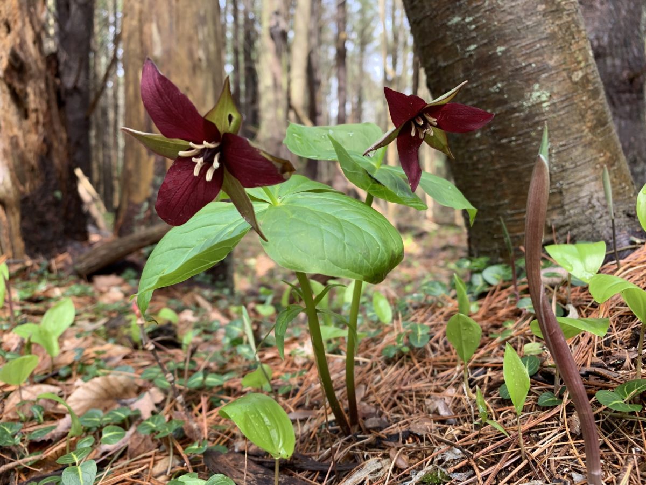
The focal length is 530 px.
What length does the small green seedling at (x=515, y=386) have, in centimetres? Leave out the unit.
8.5
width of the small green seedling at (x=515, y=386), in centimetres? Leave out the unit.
1.5
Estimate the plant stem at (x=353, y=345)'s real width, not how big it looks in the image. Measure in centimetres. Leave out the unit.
0.7
